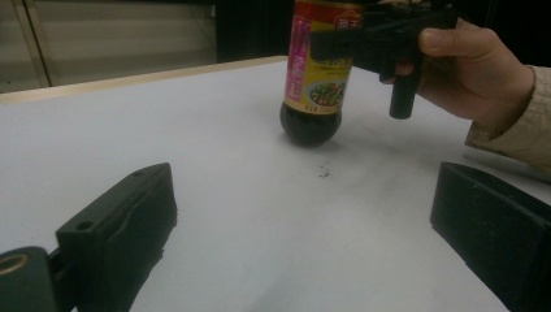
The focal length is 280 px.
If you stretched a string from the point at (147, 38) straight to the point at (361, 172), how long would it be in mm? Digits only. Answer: 1588
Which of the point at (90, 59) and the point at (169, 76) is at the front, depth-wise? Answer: point at (169, 76)
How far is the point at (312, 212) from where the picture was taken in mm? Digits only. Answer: 219
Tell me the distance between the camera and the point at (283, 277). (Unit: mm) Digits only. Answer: 168
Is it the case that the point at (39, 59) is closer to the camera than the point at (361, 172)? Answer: No.
